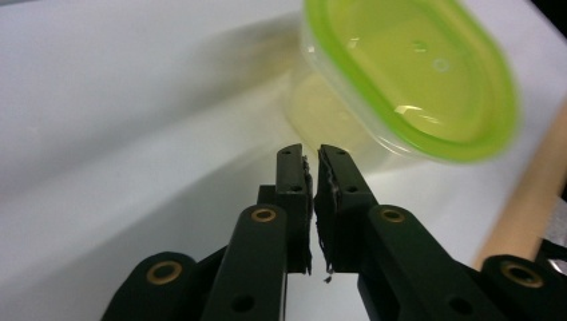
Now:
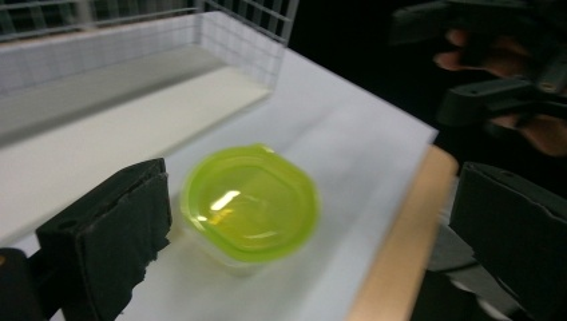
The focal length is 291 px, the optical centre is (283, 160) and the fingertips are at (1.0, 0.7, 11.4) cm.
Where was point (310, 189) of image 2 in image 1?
[498, 68]
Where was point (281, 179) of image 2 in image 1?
[456, 32]
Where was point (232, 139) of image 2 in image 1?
out of view
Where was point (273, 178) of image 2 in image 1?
[440, 32]
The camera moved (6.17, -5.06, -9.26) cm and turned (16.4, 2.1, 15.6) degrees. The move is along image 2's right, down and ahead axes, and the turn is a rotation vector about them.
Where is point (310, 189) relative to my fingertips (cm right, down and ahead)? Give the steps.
Match in image 1: (498, 68)
Lens distortion: small
Corrected for the turn = (498, 68) rotated by (-16.4, -2.1, -15.6) degrees = (449, 107)
Shift in x = 449 - 310 = 139 px
Pixels from centre = 449 - 283 = 166 px
Depth = (focal length · move right - pixels from centre · move ahead) / shift = (291 · 6.17 - 166 · (-9.26)) / 139 = (1795.47 - (-1537.16)) / 139 = 3332.63 / 139 = 24.0 cm
Right of the camera = (x - centre x) · depth / focal length = (310 - 283) · 24.0 / 291 = 2.2 cm
Down from the camera = (y - centre y) · depth / focal length = (189 - 160) · 24.0 / 291 = 2.4 cm
Offset = (right, down, depth) - fingertips = (2.2, 2.4, 24.0) - (1.0, 0.7, 11.4) = (1.2, 1.7, 12.6) cm
Between the fingers? no
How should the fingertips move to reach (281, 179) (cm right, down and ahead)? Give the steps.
Match in image 1: (456, 32)
Lens distortion: small
Corrected for the turn = (456, 32) rotated by (-16.4, -2.1, -15.6) degrees = (401, 88)
Shift in x = 401 - 281 = 120 px
Pixels from centre = 401 - 283 = 118 px
Depth = (focal length · move right - pixels from centre · move ahead) / shift = (291 · 6.17 - 118 · (-9.26)) / 120 = (1795.47 - (-1092.68)) / 120 = 2888.15 / 120 = 24.1 cm
Right of the camera = (x - centre x) · depth / focal length = (281 - 283) · 24.1 / 291 = -0.2 cm
Down from the camera = (y - centre y) · depth / focal length = (179 - 160) · 24.1 / 291 = 1.6 cm
Offset = (right, down, depth) - fingertips = (-0.2, 1.6, 24.1) - (1.0, 0.7, 11.4) = (-1.2, 0.9, 12.7) cm
Between the fingers? no
